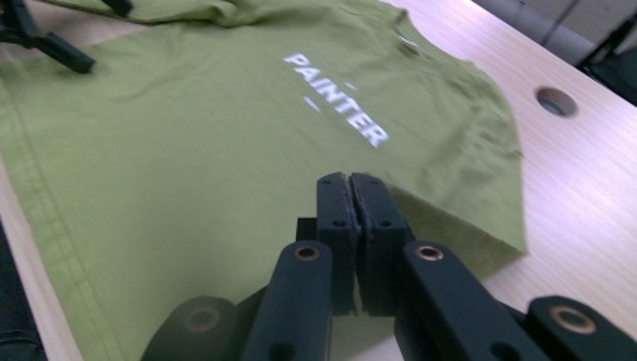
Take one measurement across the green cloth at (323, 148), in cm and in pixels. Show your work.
Actual size ≈ 45.0 cm
Endpoints: (30, 220), (504, 105)
Size in pixels = √((504 - 30)² + (220 - 105)²) = 488 px
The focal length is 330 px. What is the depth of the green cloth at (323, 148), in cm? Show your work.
Depth = focal length · actual size / size in pixels = 330 · 45.0 / 488 = 30.4 cm
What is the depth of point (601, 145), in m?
0.35
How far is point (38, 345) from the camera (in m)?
0.20
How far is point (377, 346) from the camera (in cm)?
21.9
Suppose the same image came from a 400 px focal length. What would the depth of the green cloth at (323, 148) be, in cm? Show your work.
Depth = focal length · actual size / size in pixels = 400 · 45.0 / 488 = 36.9 cm
